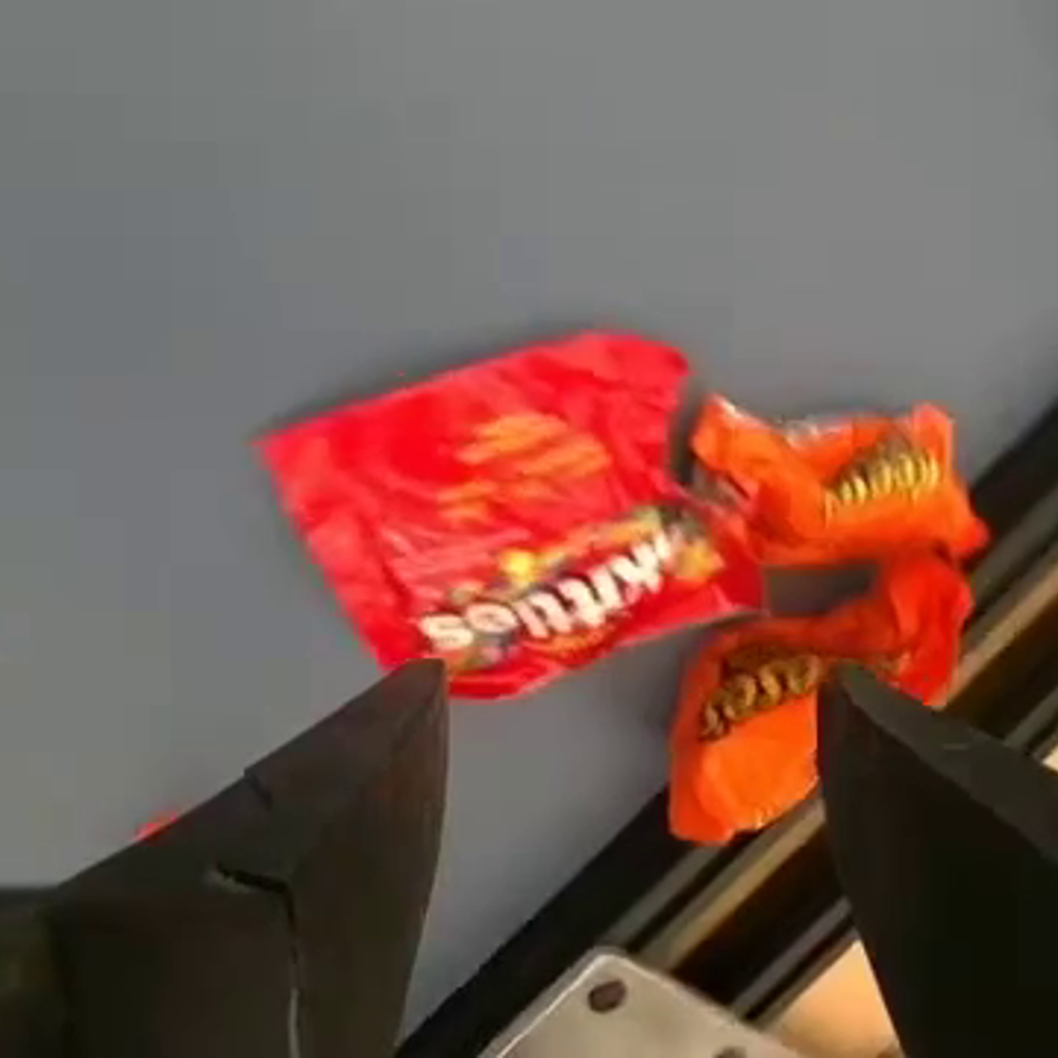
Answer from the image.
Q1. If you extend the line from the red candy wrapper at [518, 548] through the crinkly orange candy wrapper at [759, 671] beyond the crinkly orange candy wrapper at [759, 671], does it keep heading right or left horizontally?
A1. Right.

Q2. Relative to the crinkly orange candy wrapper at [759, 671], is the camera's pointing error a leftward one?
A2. Yes.

